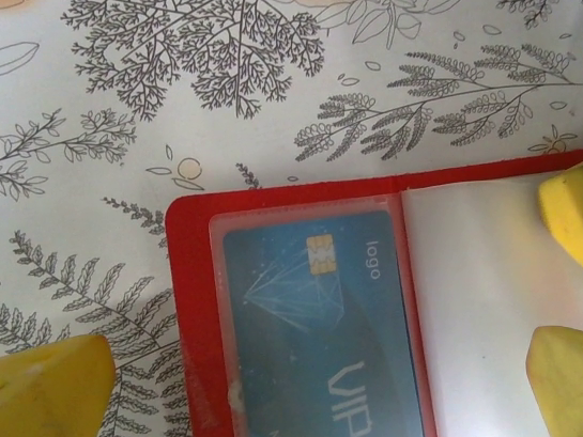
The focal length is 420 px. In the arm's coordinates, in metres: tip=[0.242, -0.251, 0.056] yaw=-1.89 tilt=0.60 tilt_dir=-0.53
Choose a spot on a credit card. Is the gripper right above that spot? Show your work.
Credit card: pixel (327, 372)
Going straight down, the gripper lands at: (306, 331)
Offset right in the picture ≈ 0.006 m
Offset up in the picture ≈ -0.012 m
Picture right, in the arm's axes = (cos(yaw), sin(yaw)) = (cos(-1.89), sin(-1.89)) = (-0.314, -0.949)
Picture up, in the arm's axes = (-sin(yaw), cos(yaw)) = (0.949, -0.314)
Move = offset right * picture right + offset up * picture up = 0.006 * (-0.314, -0.949) + (-0.012) * (0.949, -0.314) = (-0.013, -0.002) m
Goal = tip + move = (0.242, -0.251) + (-0.013, -0.002) = (0.229, -0.253) m
Length of the move = sqrt((-0.013)^2 + (-0.002)^2) = 0.013 m
Lined up (within 0.02 m)? 0.013 < 0.02, so yes
